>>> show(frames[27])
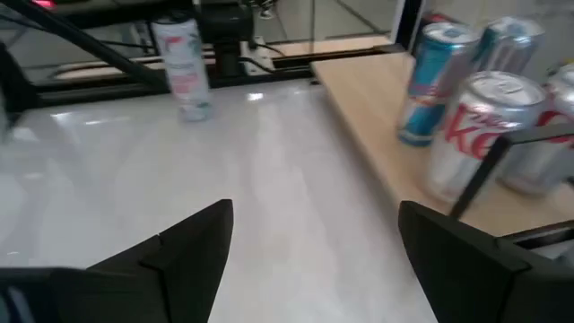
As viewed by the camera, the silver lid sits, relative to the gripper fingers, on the right.
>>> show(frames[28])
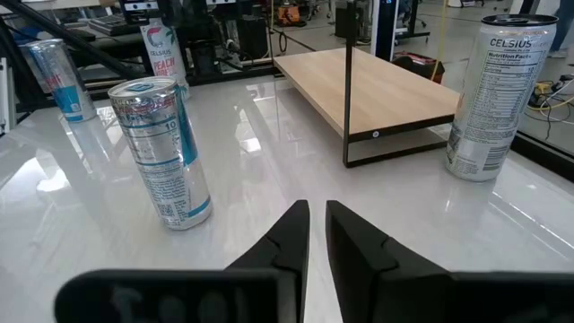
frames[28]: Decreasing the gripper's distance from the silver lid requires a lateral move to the left.
